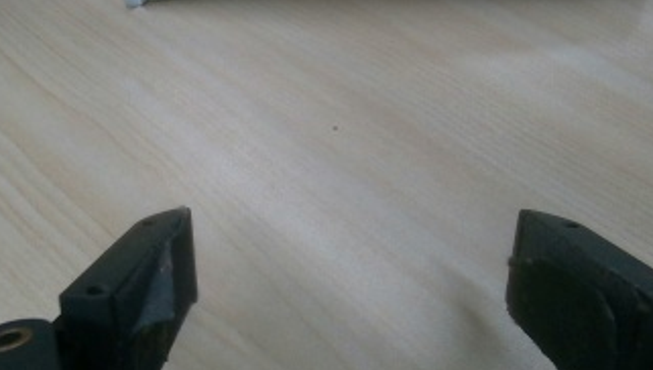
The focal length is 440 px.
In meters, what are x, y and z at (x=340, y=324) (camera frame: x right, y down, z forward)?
(0.004, 0.038, 0.118)

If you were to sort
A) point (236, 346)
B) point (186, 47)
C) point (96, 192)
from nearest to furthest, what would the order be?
point (236, 346) < point (96, 192) < point (186, 47)

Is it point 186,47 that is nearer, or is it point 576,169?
point 576,169

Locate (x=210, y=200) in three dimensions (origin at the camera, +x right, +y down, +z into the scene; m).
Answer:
(-0.036, 0.005, 0.134)

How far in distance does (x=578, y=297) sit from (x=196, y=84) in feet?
0.427

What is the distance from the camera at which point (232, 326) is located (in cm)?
11.8

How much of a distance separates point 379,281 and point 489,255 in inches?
1.29

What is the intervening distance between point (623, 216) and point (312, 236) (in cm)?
9.2

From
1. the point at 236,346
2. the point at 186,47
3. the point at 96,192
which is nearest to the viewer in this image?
the point at 236,346

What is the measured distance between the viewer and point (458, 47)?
162 mm

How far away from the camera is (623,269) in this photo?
6.9 cm

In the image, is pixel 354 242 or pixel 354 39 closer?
pixel 354 242

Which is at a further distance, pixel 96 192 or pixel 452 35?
pixel 452 35

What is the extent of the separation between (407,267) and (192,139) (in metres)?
0.079

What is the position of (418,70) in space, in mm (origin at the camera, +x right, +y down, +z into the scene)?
(32, -40, 157)

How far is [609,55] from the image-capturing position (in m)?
0.160

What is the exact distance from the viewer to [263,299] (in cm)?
12.1

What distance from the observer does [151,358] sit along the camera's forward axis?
0.233 ft

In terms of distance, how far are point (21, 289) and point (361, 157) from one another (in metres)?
0.107

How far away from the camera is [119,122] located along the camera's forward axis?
0.147 metres

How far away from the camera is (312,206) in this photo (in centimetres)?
13.4

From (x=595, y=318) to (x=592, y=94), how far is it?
0.108m

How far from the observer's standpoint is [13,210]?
0.133 metres
